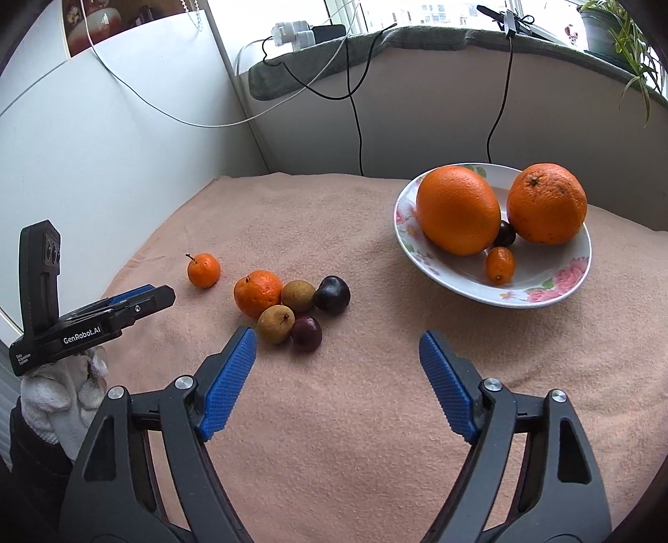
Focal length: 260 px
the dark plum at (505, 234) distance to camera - 17 centimetres.
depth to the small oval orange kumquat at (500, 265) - 15 centimetres.
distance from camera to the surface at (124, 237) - 32 centimetres.
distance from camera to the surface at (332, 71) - 34 centimetres.
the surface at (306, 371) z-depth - 16 centimetres.
